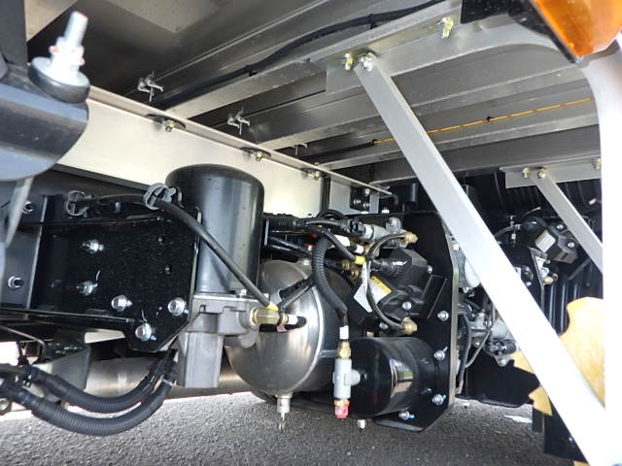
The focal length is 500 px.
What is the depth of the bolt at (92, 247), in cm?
80.0
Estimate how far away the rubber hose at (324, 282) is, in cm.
93.0
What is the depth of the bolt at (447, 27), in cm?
72.0
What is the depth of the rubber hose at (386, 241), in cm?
106.0
